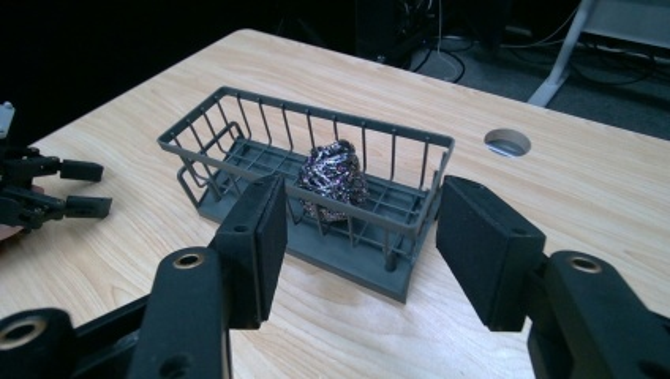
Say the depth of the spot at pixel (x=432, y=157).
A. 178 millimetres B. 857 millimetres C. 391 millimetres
C
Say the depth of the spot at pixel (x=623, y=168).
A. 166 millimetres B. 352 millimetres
B
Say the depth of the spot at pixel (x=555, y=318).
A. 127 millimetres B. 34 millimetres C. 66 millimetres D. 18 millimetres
C
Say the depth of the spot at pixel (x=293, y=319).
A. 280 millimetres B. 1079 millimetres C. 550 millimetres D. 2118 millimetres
A
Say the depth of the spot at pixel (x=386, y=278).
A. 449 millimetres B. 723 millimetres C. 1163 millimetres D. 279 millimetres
D
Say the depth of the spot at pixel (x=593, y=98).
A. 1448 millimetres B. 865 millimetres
A
